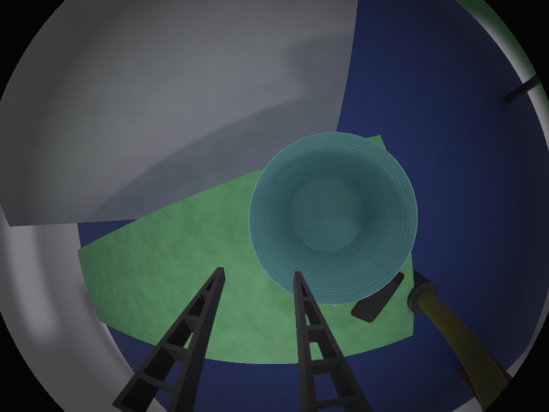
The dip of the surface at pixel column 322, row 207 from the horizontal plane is 0°.
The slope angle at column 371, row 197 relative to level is 81°.
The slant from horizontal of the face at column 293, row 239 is 80°.
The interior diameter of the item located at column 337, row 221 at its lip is 21.3 cm.
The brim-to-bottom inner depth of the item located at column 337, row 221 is 17.9 cm.
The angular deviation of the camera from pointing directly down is 13°.
